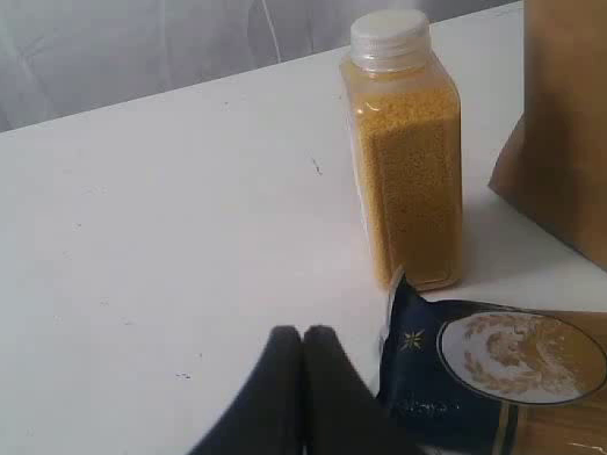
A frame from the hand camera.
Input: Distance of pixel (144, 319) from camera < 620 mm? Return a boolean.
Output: True
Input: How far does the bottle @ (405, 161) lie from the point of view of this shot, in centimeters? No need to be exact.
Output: 29
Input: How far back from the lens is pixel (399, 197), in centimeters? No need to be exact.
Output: 31
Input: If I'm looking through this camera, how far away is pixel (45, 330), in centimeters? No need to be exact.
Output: 38
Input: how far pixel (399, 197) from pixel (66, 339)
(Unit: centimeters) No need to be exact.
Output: 23
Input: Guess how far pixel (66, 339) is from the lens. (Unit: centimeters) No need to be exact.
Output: 37
